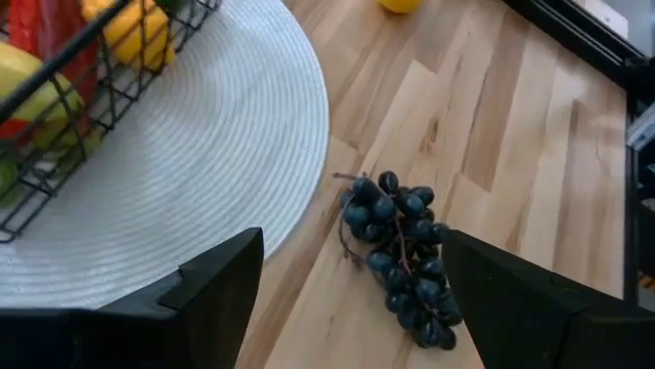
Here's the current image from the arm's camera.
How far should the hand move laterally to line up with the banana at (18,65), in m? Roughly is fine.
I'd say 0.17 meters left.

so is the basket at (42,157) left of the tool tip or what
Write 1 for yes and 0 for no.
1

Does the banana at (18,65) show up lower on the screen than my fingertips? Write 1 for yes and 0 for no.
0.

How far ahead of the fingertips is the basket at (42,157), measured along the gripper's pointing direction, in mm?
I'd say 100 millimeters.

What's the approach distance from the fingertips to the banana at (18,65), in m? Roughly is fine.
0.09 meters from the fingertips.

